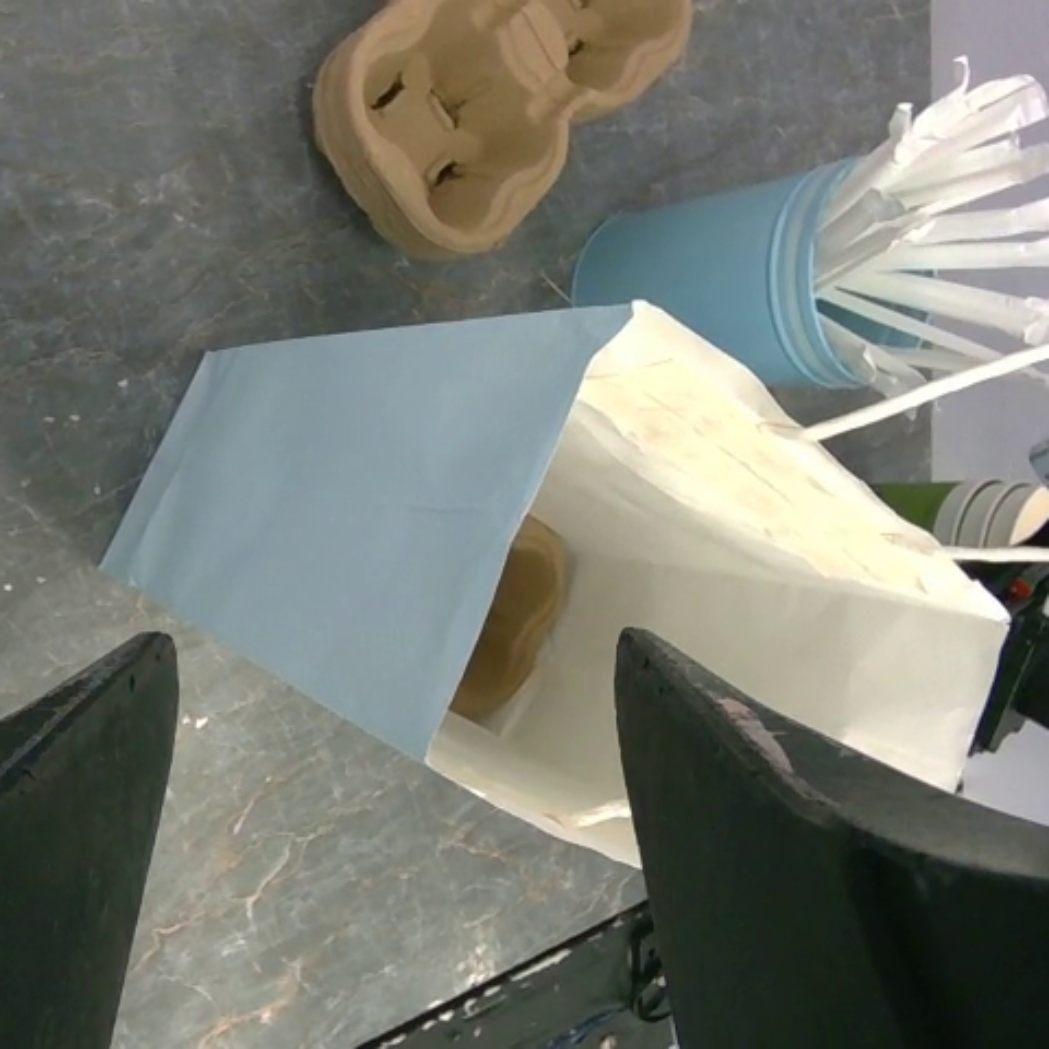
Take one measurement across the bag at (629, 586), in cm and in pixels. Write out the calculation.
True size ≈ 32.5 cm
Endpoints: (216, 353), (958, 772)
Size in the image = √((958 − 216)² + (772 − 353)²) = 852 px
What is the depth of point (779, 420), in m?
0.249
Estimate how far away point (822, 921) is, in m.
0.074
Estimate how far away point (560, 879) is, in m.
0.591
